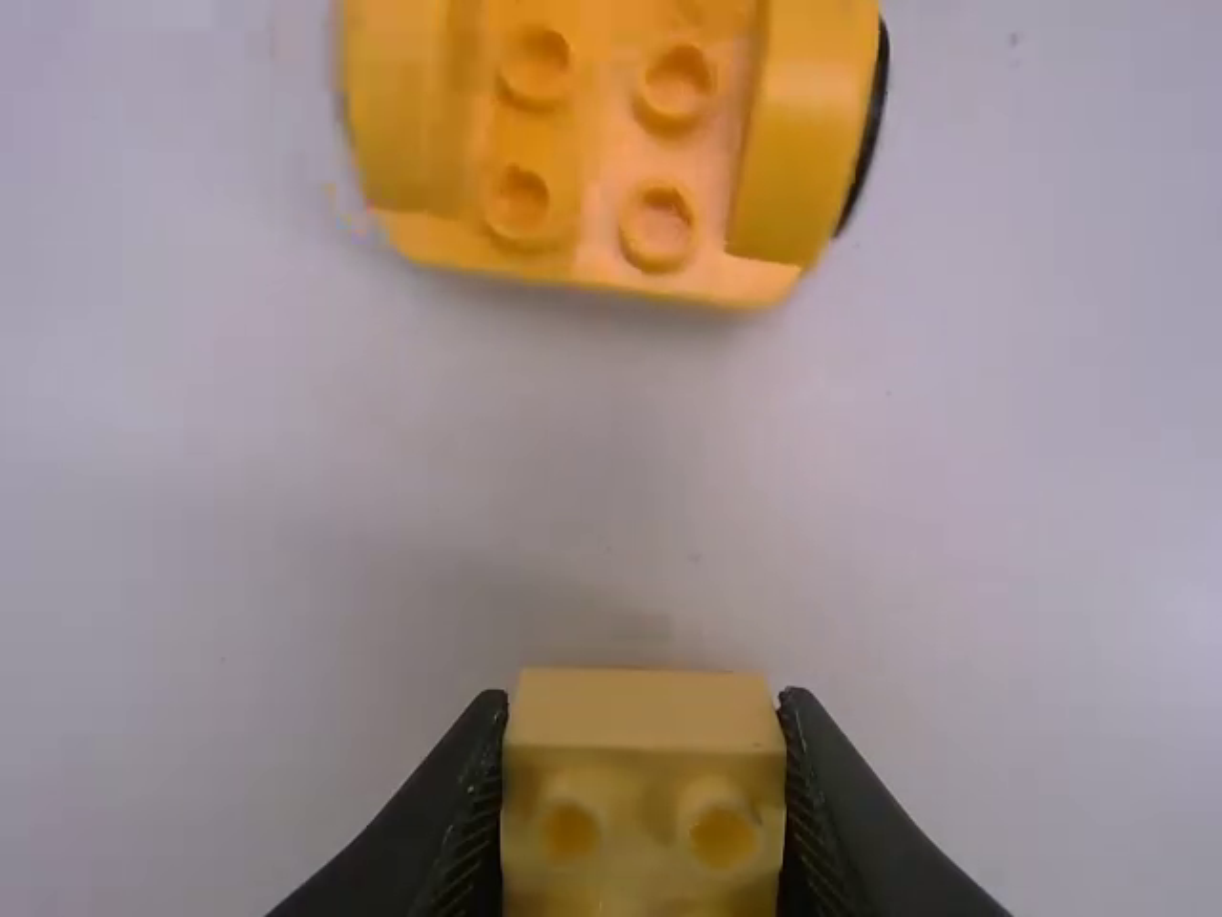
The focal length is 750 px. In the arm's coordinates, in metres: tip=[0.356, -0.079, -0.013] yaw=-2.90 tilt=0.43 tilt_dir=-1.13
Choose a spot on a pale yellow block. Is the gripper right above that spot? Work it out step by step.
Pale yellow block: at (642, 765)
Where the gripper would land: (631, 736)
Error right in the picture ≈ 0.002 m
Error up in the picture ≈ 0.000 m
Picture right, in the arm's axes = (cos(yaw), sin(yaw)) = (cos(-2.90), sin(-2.90)) = (-0.971, -0.239)
Picture up, in the arm's axes = (-sin(yaw), cos(yaw)) = (0.239, -0.971)
Move = error right × picture right + error up × picture up = 0.002 × (-0.971, -0.239) + 0.000 × (0.239, -0.971) = (-0.002, 0.000) m
New position = tip + move = (0.356, -0.079) + (-0.002, 0.000) = (0.354, -0.079) m
Distance to move = √((-0.002)² + 0.000²) = 0.002 m
Lined up (within 0.02 m)? 0.002 < 0.02, so yes
